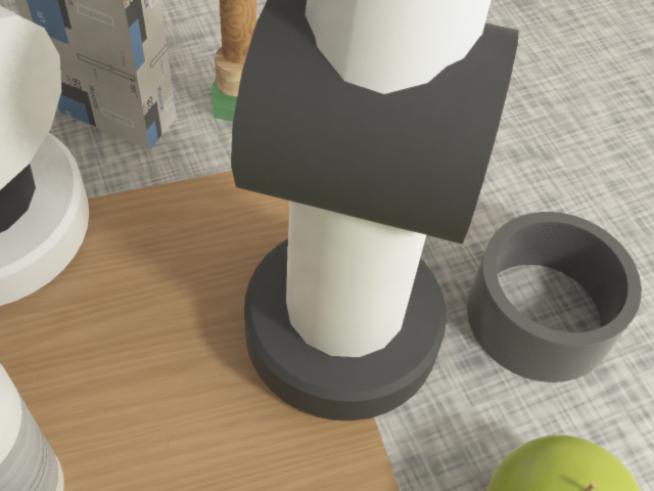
Q: Need depth of the spot at column 105, row 106 from the camera. (in cm)
A: 56.8
Q: Estimate depth: the spot at column 182, row 425. (in cm)
A: 47.1
Q: How far does the spot at column 363, row 18 lie from the point of view of this shot? (in cm)
A: 29.3
Q: Tell me: the spot at column 138, row 122 or the spot at column 396, row 36, which is nearer the camera?
A: spot at column 396, row 36
Q: how far away is the spot at column 8, row 244 from the camera in this shot
(in cm)
A: 49.1
Q: How far does the camera sit from the spot at column 489, row 33? (in cm)
A: 32.2
